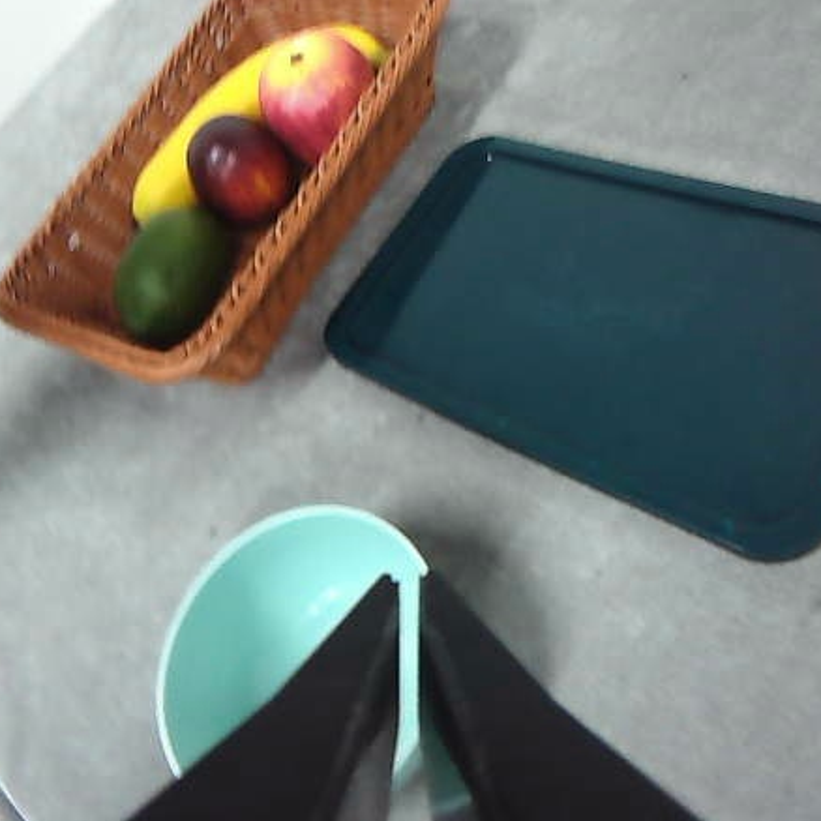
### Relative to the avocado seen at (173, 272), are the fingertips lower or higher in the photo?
The fingertips are lower in the photo.

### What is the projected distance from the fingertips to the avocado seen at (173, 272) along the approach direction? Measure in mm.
Close to 353mm.

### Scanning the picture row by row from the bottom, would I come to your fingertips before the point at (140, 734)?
No.

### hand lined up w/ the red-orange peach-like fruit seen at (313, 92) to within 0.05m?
No

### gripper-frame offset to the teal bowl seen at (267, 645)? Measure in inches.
It's 2.4in left, 6.2in down and 7.7in forward.

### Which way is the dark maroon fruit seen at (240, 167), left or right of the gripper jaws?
My answer: left.

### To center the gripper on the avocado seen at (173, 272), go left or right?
Left for the avocado seen at (173, 272).

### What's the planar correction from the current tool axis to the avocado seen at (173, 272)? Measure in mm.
It's 127mm left and 31mm down.

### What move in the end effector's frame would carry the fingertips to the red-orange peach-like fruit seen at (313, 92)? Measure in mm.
You'd move 50mm left, 61mm up and 393mm forward.

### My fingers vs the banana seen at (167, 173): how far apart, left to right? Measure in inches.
It's 5.7in left.

